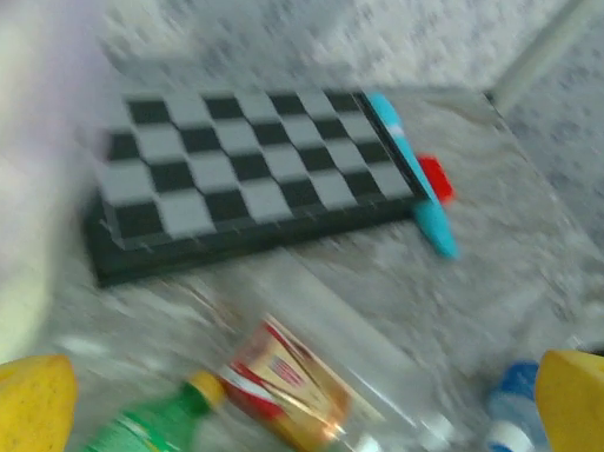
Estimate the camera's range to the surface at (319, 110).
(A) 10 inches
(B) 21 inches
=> (B)
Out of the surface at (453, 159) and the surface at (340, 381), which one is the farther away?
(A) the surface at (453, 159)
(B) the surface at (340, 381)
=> (A)
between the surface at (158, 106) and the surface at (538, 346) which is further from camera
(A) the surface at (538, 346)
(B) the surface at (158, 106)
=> (A)
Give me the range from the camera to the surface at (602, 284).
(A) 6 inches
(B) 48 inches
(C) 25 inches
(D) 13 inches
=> (C)
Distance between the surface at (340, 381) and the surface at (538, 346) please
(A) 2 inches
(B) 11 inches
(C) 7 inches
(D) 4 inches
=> (B)
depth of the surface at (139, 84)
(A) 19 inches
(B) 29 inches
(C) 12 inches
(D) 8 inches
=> (A)
